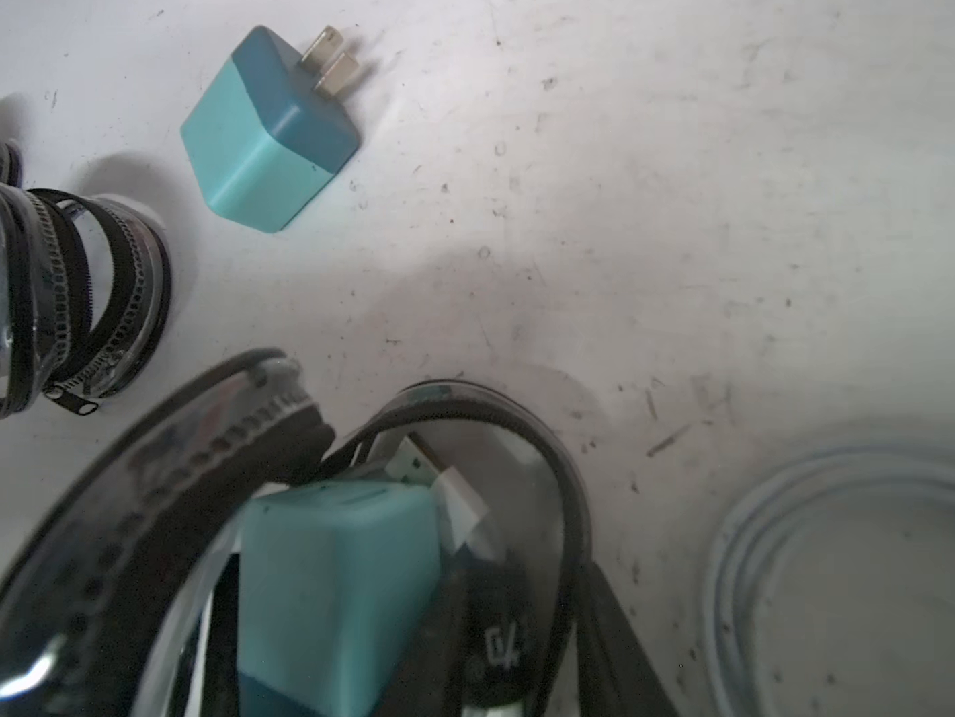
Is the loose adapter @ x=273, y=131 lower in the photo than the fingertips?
No
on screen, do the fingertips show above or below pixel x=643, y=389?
Below
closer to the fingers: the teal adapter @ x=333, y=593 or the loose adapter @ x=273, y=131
The teal adapter
